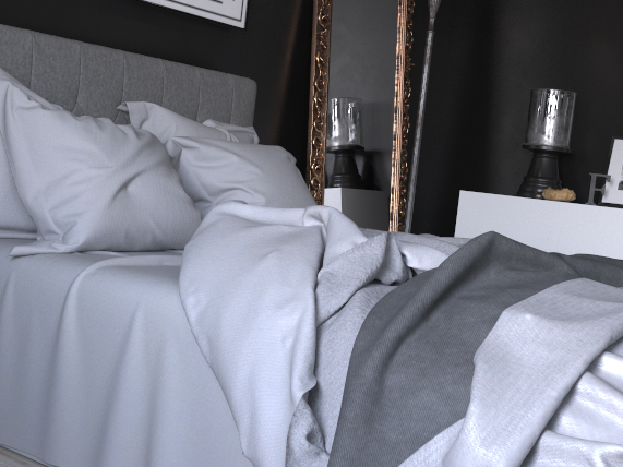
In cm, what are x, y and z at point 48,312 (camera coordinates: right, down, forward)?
(-74, 22, 267)

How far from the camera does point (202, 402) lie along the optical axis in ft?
7.72

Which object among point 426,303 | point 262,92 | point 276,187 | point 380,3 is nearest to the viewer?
point 426,303

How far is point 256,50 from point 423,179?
1934mm

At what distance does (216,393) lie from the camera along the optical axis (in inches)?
91.6

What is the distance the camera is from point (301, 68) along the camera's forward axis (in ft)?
16.4

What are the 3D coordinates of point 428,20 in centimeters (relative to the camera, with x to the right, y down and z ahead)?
(72, -132, 603)

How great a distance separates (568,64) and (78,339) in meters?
4.08

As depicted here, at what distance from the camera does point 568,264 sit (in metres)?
2.33

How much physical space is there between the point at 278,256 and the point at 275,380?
0.40 metres

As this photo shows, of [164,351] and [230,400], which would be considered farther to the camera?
[164,351]

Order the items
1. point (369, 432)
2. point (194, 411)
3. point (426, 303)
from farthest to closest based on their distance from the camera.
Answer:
point (194, 411) → point (426, 303) → point (369, 432)

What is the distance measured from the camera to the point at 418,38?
5964 millimetres

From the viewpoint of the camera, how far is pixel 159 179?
3142 mm

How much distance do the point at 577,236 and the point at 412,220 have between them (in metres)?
1.31

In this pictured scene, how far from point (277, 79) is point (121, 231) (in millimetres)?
2079

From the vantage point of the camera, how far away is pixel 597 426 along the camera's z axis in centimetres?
173

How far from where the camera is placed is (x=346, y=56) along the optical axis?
17.0 feet

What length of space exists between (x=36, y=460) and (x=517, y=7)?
14.3 feet

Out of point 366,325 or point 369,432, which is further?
point 366,325

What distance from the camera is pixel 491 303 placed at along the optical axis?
2.04 m

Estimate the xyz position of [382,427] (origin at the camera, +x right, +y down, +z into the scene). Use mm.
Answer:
(132, 365, 1859)

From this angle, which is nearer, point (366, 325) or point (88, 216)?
point (366, 325)
